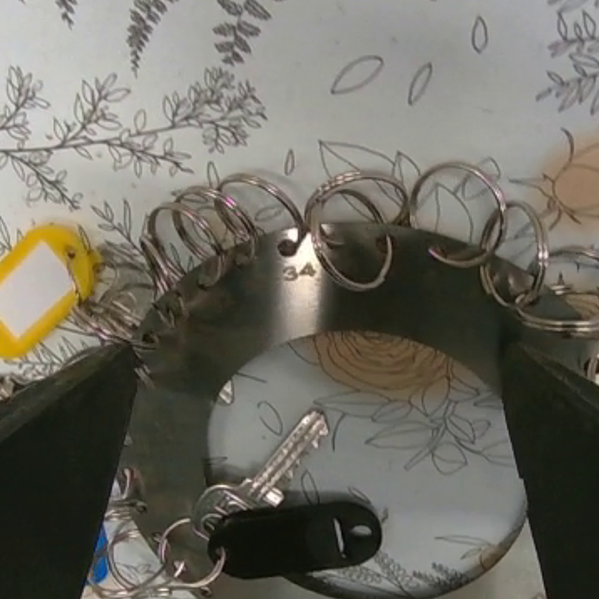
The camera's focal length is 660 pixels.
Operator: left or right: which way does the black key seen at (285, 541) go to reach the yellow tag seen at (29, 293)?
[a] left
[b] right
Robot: a
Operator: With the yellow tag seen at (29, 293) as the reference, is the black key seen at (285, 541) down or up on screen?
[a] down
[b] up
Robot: a
